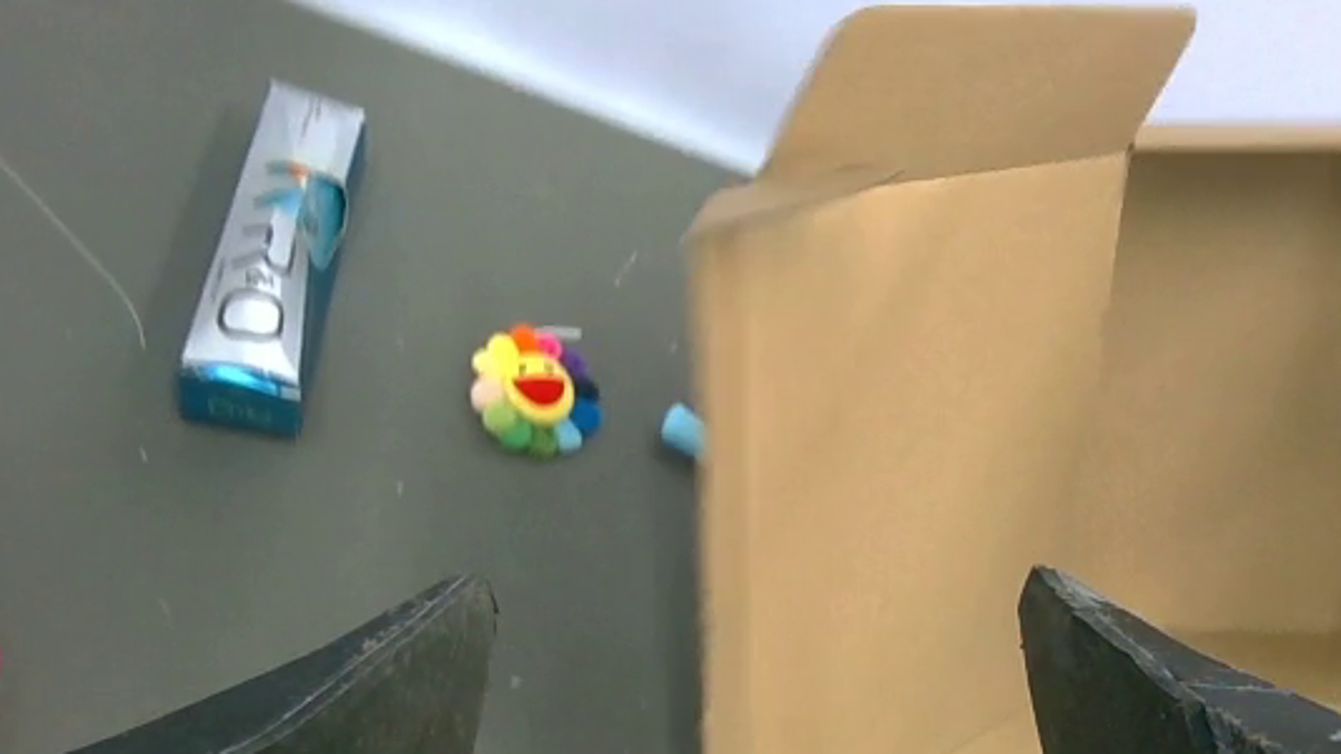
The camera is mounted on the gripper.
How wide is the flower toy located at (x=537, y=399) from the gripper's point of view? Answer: 71 mm
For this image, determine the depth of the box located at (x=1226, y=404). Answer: 458 mm
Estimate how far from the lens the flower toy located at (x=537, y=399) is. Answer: 506 mm
